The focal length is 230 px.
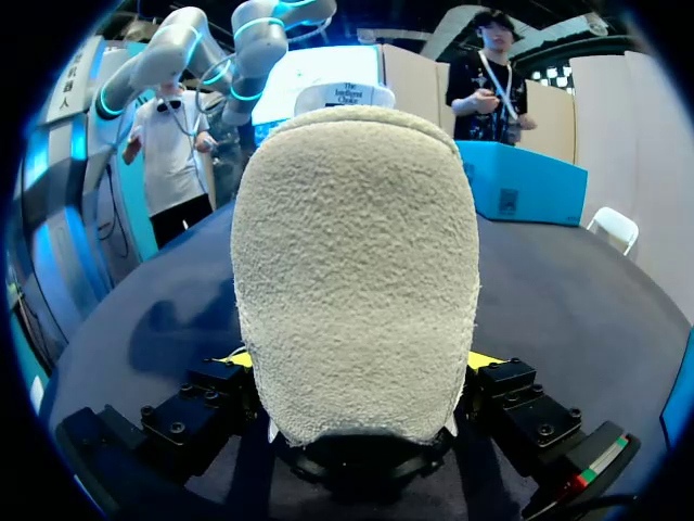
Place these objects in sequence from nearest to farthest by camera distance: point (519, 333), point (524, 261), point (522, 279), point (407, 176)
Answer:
point (407, 176) → point (519, 333) → point (522, 279) → point (524, 261)

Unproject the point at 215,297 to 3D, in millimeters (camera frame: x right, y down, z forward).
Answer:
(-148, 31, 193)

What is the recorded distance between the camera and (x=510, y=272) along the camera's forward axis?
0.211 meters

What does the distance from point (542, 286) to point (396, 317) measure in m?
0.227

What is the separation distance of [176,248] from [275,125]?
1.741 meters

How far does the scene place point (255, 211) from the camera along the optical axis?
49mm

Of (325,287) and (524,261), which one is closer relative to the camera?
(325,287)

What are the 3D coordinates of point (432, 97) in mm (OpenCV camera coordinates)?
(667, -1633, 1684)

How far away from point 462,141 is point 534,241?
0.896 ft

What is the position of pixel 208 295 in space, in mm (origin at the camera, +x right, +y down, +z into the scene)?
(-159, 30, 196)

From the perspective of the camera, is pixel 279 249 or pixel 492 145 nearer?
pixel 279 249

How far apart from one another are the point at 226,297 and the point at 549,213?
56.1 cm

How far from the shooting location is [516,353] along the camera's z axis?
0.124 metres

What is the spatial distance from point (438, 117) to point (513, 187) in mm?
2055

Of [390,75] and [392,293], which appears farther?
[390,75]

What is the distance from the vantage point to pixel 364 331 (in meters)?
0.049

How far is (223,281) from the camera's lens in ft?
0.719

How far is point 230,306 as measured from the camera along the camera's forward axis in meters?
0.182

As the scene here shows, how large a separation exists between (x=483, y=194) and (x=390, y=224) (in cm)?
41.1

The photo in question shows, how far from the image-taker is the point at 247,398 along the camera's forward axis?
0.068m

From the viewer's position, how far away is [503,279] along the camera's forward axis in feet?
0.664

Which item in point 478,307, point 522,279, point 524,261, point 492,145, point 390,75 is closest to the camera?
point 478,307

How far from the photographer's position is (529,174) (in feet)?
1.022
